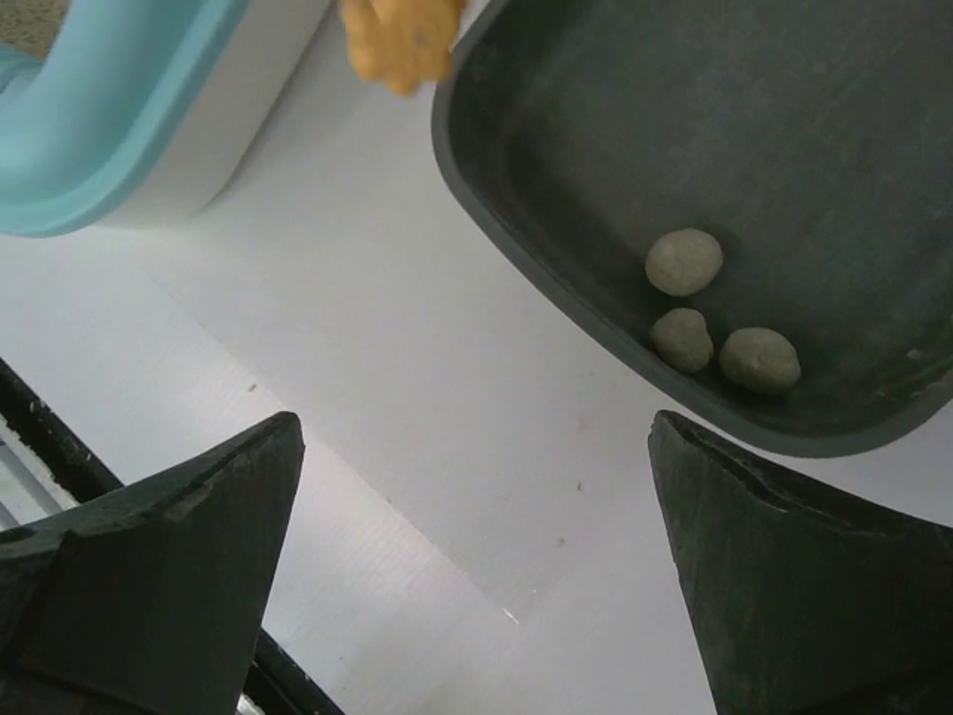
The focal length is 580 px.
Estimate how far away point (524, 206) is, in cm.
31.4
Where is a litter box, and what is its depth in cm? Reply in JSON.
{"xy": [130, 127], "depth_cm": 25.7}
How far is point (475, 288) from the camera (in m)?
0.320
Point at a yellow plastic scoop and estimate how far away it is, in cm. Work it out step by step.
Position in the image: (398, 37)
Edges: (349, 47), (450, 47)
Size in the image = 450 - 349 = 101 px
True size: about 3.4 cm
Depth = focal length * true size / size in the image = 580 * 3.4 / 101 = 19.5 cm
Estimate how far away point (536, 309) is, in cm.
31.3
